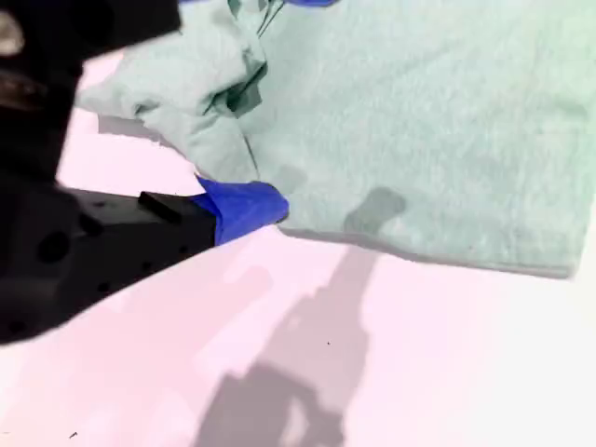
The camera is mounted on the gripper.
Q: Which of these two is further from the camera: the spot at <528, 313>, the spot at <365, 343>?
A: the spot at <365, 343>
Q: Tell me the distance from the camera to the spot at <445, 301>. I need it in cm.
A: 10.6 cm
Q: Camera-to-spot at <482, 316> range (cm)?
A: 10.0 cm
